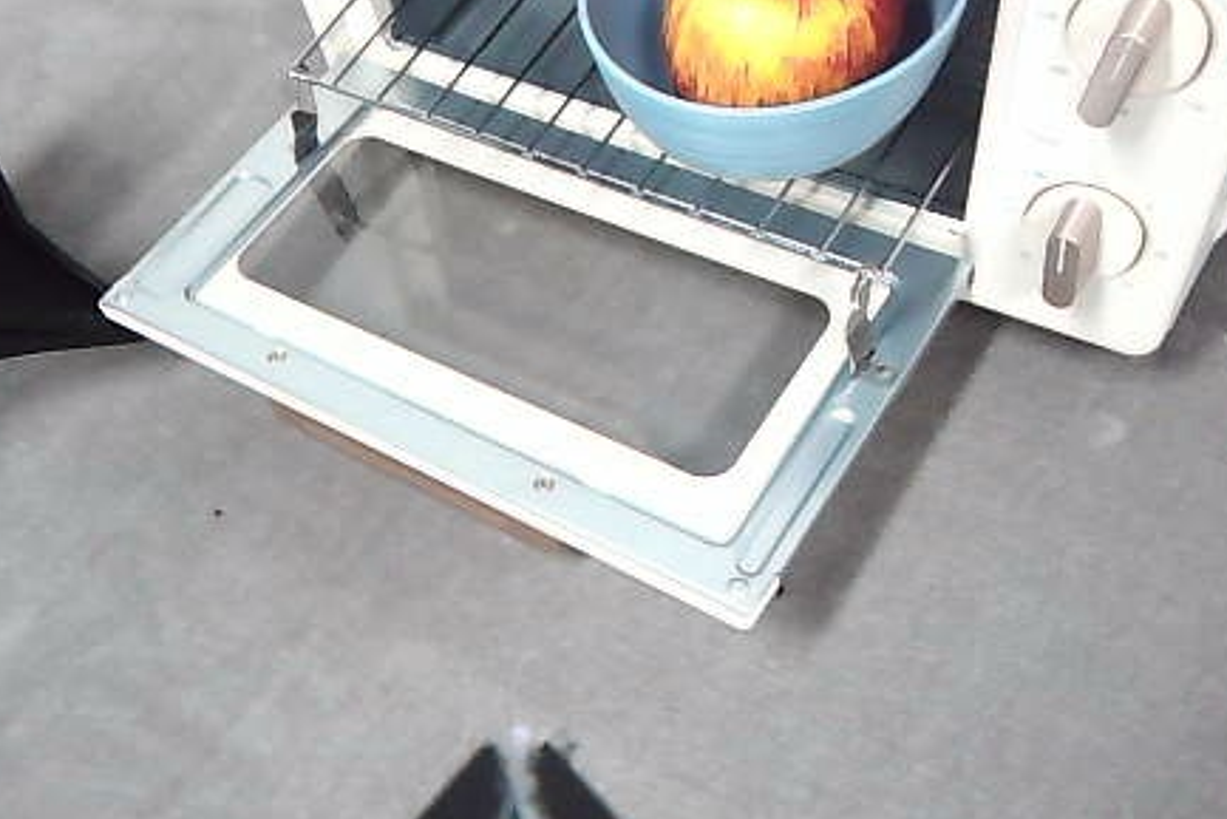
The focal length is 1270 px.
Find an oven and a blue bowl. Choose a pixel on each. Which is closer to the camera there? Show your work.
Oven: at (633, 349), depth: about 51.0 cm
Blue bowl: at (797, 137), depth: about 37.5 cm
Compare the depths: 37.5 < 51.0
Closer: blue bowl
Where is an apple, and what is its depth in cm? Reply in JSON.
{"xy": [786, 7], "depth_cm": 37.5}
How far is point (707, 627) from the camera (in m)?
0.443
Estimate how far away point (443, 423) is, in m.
0.452
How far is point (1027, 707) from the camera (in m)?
0.410
